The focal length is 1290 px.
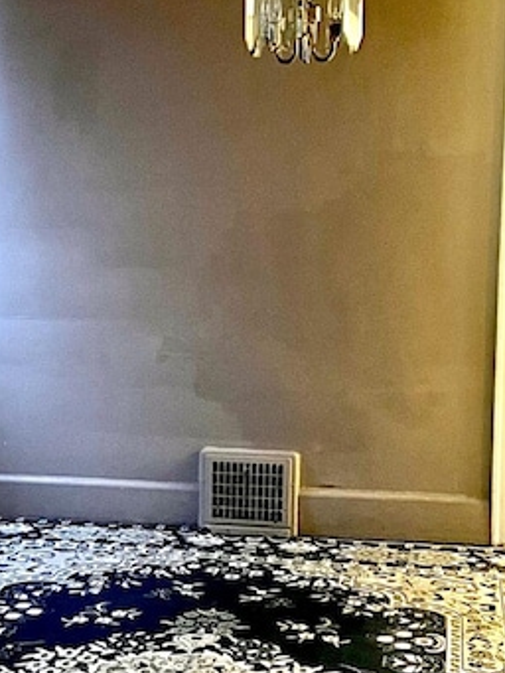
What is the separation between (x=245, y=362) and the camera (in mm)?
5109

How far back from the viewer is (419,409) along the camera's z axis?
5.05 meters

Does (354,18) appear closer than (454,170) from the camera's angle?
Yes

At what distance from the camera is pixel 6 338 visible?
527 centimetres

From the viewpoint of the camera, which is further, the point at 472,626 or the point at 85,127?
the point at 85,127

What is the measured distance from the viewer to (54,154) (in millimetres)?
5132

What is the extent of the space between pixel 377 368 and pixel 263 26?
202 centimetres

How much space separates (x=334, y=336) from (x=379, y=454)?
50cm

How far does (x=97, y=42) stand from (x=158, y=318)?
1.10m

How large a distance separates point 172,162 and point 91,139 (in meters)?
0.34

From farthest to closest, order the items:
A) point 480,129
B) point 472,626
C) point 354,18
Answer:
1. point 480,129
2. point 472,626
3. point 354,18

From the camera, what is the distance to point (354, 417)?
508cm

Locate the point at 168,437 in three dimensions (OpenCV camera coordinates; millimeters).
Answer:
(-340, 409, 5189)

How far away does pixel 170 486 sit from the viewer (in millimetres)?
5206

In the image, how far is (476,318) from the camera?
4985 millimetres

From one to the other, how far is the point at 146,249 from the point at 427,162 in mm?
1130

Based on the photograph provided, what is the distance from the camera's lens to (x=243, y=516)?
510cm

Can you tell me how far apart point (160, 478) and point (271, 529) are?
20.0 inches

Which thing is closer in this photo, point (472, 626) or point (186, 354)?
point (472, 626)

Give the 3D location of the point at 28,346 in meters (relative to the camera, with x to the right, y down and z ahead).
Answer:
(-0.92, 0.04, 5.26)

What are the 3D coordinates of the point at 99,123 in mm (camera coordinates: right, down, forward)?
(-603, -836, 5084)

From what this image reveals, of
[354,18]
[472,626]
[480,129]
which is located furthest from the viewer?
[480,129]

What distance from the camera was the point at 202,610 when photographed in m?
4.19
